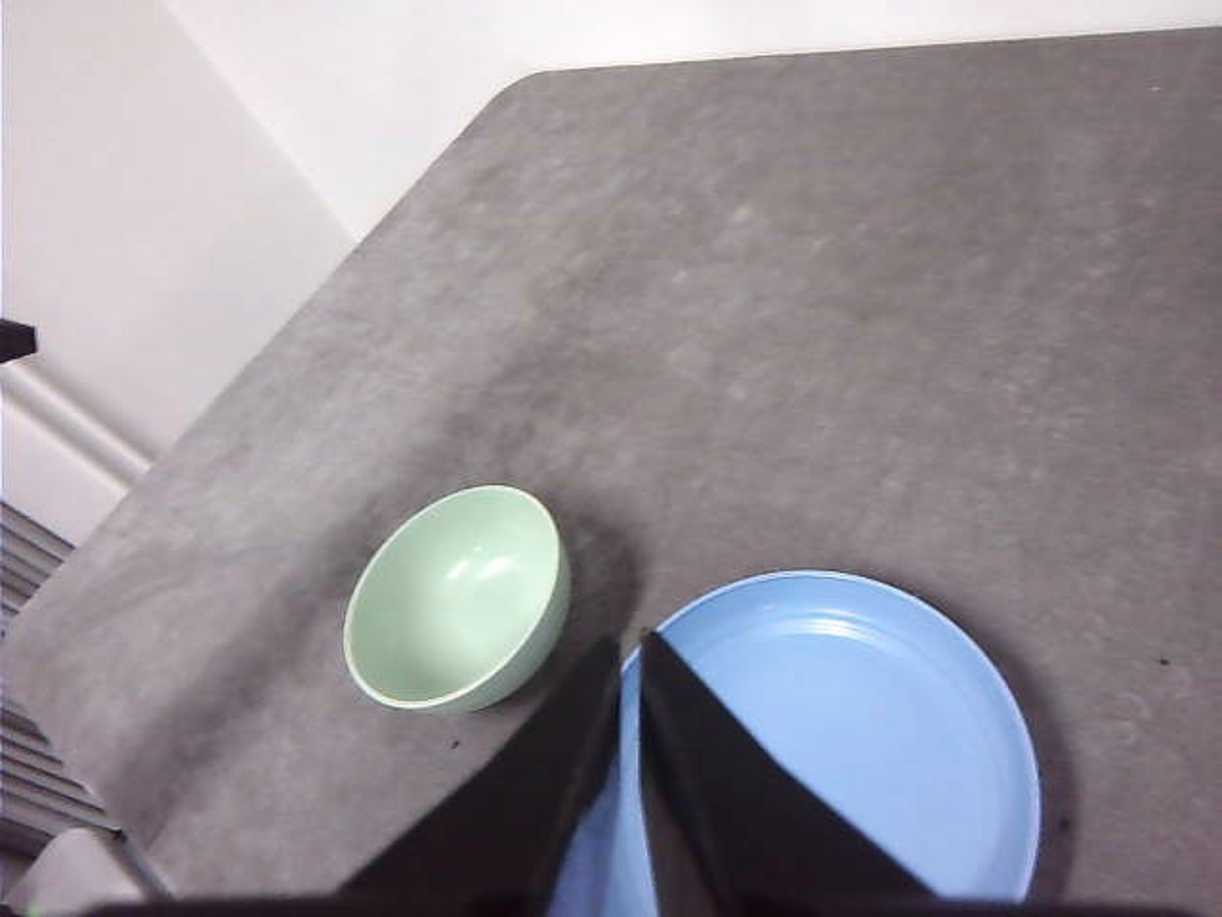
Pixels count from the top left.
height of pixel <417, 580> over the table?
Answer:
0.8 inches
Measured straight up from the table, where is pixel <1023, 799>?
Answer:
0.6 inches
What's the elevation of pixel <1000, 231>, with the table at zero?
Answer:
0.0 inches
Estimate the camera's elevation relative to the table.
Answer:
15.4 inches
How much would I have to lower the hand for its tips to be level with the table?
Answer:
11.3 inches
